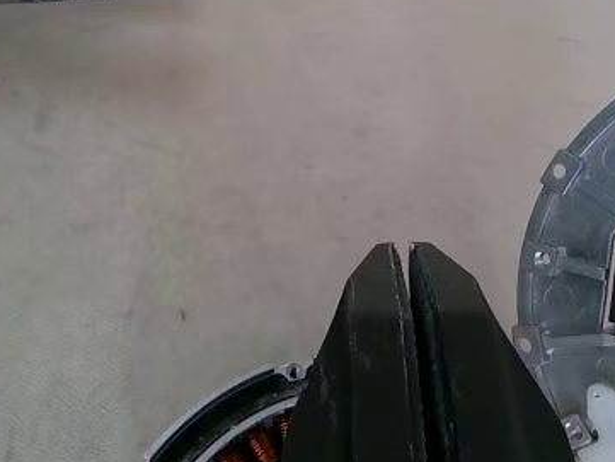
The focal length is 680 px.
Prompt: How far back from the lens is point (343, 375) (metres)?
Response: About 0.074 m.

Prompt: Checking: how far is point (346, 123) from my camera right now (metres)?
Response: About 0.197 m.

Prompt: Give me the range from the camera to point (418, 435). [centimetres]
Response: About 6.7 cm.

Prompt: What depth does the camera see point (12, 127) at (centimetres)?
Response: About 18.8 cm.

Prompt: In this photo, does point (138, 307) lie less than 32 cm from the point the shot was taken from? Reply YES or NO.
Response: YES.

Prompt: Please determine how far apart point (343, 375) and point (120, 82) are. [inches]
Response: About 5.9 in.

